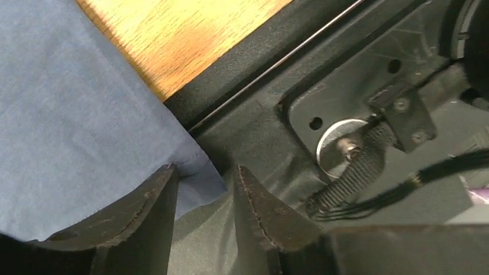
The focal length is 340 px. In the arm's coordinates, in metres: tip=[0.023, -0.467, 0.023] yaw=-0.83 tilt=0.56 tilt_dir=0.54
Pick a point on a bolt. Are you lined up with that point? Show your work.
Bolt: pixel (350, 149)
Where the gripper would land: (203, 165)
Offset right in the picture ≈ 0.069 m
Offset up in the picture ≈ 0.006 m
Picture right, in the arm's axes = (cos(yaw), sin(yaw)) = (cos(-0.83), sin(-0.83)) = (0.675, -0.738)
Picture up, in the arm's axes = (-sin(yaw), cos(yaw)) = (0.738, 0.675)
Move = offset right * picture right + offset up * picture up = 0.069 * (0.675, -0.738) + 0.006 * (0.738, 0.675) = (0.051, -0.047) m
New position = tip + move = (0.023, -0.467) + (0.051, -0.047) = (0.074, -0.514) m
Distance to move = sqrt(0.051^2 + (-0.047)^2) = 0.069 m
Lined up (within 0.02 m)? 0.069 >= 0.02, so no
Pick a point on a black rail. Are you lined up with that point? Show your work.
Black rail: pixel (283, 70)
Where the gripper would land: (203, 165)
Offset right in the picture ≈ 0.037 m
Offset up in the picture ≈ 0.042 m
Picture right, in the arm's axes = (cos(yaw), sin(yaw)) = (cos(-0.83), sin(-0.83)) = (0.675, -0.738)
Picture up, in the arm's axes = (-sin(yaw), cos(yaw)) = (0.738, 0.675)
Move = offset right * picture right + offset up * picture up = 0.037 * (0.675, -0.738) + 0.042 * (0.738, 0.675) = (0.056, 0.001) m
New position = tip + move = (0.023, -0.467) + (0.056, 0.001) = (0.079, -0.466) m
Distance to move = sqrt(0.056^2 + 0.001^2) = 0.056 m
Lined up (within 0.02 m)? 0.056 >= 0.02, so no
